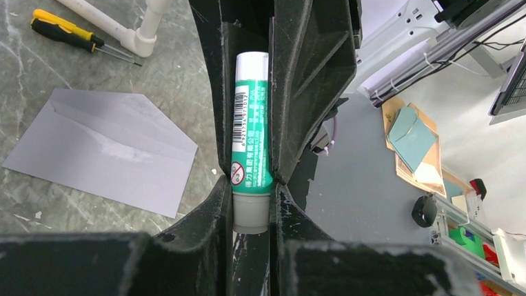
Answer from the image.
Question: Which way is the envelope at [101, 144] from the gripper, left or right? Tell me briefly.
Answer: Left!

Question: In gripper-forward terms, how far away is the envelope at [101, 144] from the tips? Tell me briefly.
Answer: Estimated 7.5 inches.

